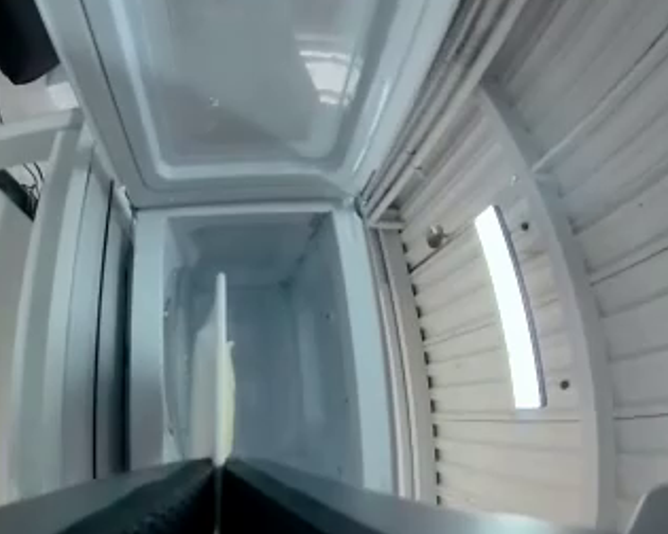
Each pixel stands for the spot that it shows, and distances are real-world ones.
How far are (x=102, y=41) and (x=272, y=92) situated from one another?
0.108 m

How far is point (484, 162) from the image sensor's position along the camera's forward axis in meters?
2.297

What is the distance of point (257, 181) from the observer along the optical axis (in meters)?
0.263

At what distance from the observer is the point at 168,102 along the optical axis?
181mm

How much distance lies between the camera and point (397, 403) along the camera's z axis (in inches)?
109.35

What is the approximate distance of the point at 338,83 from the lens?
0.203m

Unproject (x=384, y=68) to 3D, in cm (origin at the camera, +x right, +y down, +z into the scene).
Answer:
(3.8, -12.3, 19.7)

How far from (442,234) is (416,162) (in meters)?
0.611

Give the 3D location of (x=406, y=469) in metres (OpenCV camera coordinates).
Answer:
(0.732, 1.715, 2.605)

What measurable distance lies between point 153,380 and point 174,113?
0.203 metres

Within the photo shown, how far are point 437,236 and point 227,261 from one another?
8.554 feet

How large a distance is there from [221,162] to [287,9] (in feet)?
0.403

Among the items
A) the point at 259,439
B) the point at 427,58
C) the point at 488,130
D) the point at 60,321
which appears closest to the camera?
the point at 60,321

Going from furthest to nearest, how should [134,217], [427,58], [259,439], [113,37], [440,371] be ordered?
1. [440,371]
2. [259,439]
3. [134,217]
4. [427,58]
5. [113,37]

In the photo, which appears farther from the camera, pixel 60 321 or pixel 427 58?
pixel 427 58

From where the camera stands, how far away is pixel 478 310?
2337mm

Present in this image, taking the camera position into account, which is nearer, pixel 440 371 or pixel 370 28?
pixel 370 28

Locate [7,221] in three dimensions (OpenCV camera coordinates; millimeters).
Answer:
(-387, -72, 257)

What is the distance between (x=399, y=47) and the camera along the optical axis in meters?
0.186

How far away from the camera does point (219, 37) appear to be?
0.157 m

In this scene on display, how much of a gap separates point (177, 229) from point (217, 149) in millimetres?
103

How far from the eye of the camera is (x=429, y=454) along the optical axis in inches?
100.17

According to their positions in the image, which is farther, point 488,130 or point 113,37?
point 488,130
